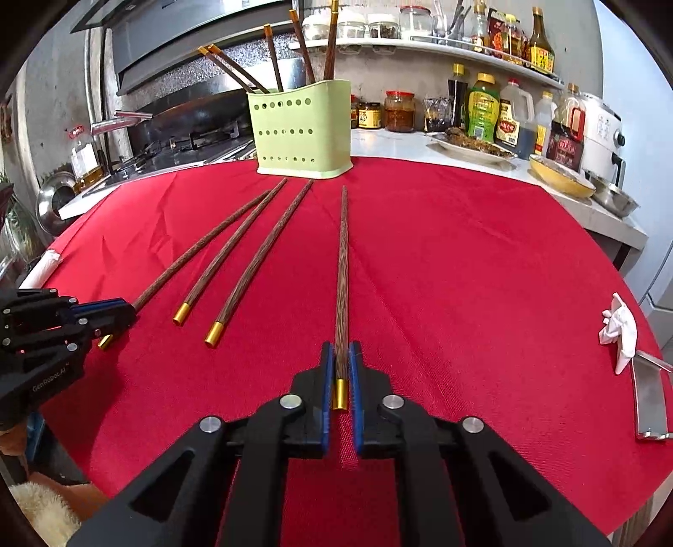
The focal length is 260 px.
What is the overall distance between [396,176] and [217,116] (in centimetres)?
53.7

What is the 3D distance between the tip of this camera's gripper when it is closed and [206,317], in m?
0.094

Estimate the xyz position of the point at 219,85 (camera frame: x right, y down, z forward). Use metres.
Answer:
(-0.437, -0.732, 0.648)

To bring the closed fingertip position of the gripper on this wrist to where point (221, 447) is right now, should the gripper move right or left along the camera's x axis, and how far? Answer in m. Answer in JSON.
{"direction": "left", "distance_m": 0.034}

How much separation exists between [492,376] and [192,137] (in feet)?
2.607

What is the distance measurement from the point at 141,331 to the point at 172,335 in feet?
0.105

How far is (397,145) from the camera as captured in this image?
50.9 centimetres

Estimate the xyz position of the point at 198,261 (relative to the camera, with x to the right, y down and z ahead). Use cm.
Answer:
(-12.1, -2.2, 19.8)

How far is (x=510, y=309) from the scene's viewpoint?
15.1 centimetres

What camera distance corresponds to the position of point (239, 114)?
576 mm

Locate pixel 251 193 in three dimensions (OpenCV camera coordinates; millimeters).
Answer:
(-112, -118, 299)

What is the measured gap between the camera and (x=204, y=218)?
26.0 cm

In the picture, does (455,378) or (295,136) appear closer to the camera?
(455,378)

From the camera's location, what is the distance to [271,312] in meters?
0.157

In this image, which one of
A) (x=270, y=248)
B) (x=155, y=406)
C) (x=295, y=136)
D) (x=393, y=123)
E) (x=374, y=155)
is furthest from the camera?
(x=393, y=123)

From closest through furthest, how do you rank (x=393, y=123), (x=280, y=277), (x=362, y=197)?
1. (x=280, y=277)
2. (x=362, y=197)
3. (x=393, y=123)

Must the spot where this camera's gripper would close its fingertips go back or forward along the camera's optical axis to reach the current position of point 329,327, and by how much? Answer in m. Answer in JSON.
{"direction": "forward", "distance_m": 0.019}

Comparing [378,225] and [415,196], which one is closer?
[378,225]

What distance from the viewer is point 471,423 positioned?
64 mm

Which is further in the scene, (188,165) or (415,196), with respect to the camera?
(188,165)

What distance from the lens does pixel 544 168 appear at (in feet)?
1.215

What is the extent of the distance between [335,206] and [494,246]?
0.163 m

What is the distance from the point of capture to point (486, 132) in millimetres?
583

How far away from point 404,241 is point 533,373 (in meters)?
0.143

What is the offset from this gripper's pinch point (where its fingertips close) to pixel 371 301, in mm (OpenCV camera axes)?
(19, -27, 32)

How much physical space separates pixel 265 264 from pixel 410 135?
2.141 feet

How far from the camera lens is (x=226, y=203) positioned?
285mm
